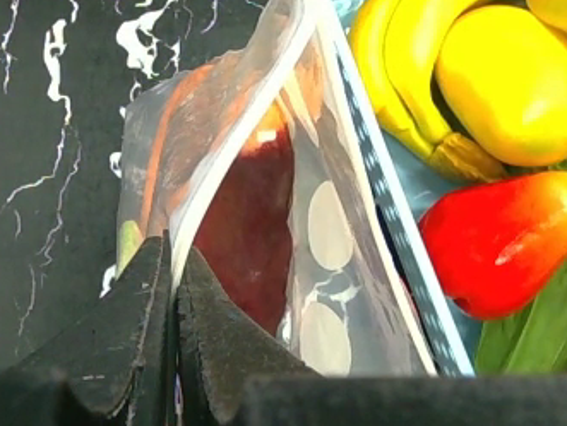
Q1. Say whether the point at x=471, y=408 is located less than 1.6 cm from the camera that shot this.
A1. no

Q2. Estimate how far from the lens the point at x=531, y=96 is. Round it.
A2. From where the picture was taken, the point at x=531, y=96 is about 33 cm away.

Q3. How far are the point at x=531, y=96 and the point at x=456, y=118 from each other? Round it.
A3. The 3D distance between the point at x=531, y=96 and the point at x=456, y=118 comes to 4 cm.

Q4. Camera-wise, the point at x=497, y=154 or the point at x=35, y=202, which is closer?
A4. Out of the point at x=497, y=154 and the point at x=35, y=202, closest to the camera is the point at x=497, y=154.

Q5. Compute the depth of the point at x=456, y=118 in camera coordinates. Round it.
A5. The photo places the point at x=456, y=118 at a depth of 36 cm.

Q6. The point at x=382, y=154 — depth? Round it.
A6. The camera is separated from the point at x=382, y=154 by 32 cm.

